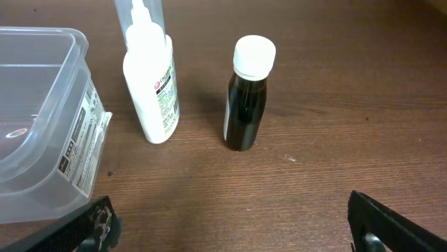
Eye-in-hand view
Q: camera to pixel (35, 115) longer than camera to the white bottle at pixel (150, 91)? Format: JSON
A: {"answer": true}
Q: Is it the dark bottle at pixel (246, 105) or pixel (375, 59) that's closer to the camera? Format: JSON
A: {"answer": "dark bottle at pixel (246, 105)"}
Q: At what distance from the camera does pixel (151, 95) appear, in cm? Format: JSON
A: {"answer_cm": 18.2}
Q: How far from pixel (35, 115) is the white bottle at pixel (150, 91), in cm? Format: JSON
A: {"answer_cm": 16.6}
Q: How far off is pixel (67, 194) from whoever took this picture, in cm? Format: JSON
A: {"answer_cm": 17.4}
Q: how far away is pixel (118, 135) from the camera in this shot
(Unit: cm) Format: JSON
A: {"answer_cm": 24.4}
